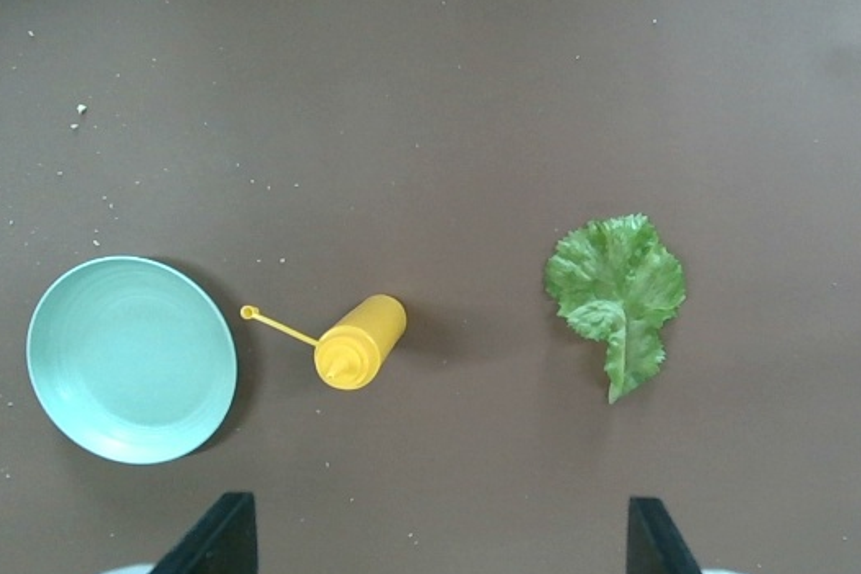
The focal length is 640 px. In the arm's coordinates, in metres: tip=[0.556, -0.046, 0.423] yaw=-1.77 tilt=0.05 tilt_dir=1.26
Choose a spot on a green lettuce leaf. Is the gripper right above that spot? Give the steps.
Green lettuce leaf: pixel (614, 282)
Going straight down, the gripper lands at: (498, 295)
Error right in the image ≈ 0.104 m
Error up in the image ≈ 0.013 m
Image right, in the arm's axes = (cos(yaw), sin(yaw)) = (cos(-1.77), sin(-1.77)) = (-0.198, -0.980)
Image up, in the arm's axes = (-sin(yaw), cos(yaw)) = (0.980, -0.198)
Move = error right · image right + error up · image up = 0.104 · (-0.198, -0.980) + 0.013 · (0.980, -0.198) = (-0.008, -0.104) m
Target = tip + move = (0.556, -0.046) + (-0.008, -0.104) = (0.548, -0.150) m
Distance to move = √((-0.008)² + (-0.104)²) = 0.104 m
Lined up (within 0.02 m)? 0.104 ≥ 0.02, so no
